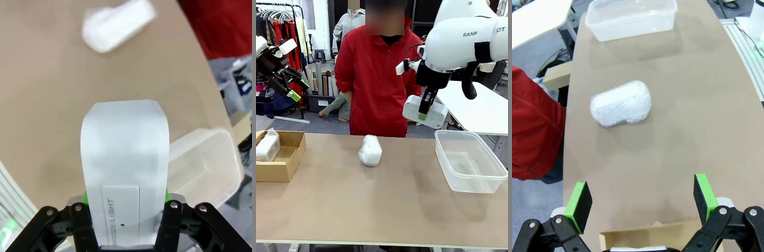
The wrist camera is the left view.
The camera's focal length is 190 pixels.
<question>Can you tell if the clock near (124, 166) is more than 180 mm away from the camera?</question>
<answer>No</answer>
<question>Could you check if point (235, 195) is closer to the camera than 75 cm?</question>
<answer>No</answer>
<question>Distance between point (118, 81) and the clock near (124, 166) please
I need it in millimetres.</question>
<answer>363 mm</answer>
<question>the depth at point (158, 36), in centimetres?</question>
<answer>43.1 cm</answer>
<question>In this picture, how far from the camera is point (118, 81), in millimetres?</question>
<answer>433 mm</answer>
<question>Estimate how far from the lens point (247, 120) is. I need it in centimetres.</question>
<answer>133.8 cm</answer>
